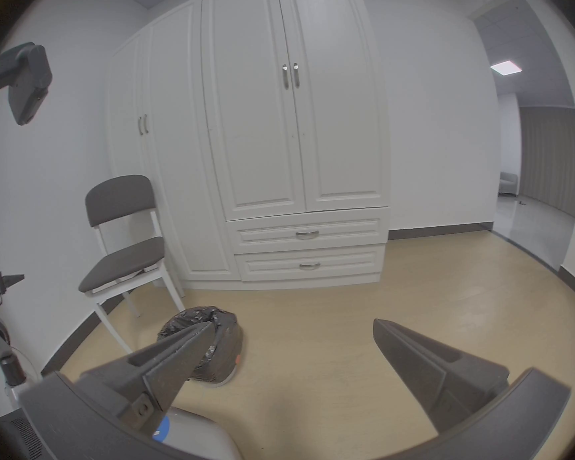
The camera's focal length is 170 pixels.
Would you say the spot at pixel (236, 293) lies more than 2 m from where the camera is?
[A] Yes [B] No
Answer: B
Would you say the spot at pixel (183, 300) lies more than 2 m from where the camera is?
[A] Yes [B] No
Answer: B
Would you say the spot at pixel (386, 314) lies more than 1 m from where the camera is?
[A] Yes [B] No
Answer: B
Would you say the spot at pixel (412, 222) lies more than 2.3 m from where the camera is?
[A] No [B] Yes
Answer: A
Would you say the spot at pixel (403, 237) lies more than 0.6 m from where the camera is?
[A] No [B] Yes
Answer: B
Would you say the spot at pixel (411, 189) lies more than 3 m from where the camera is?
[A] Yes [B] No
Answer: B
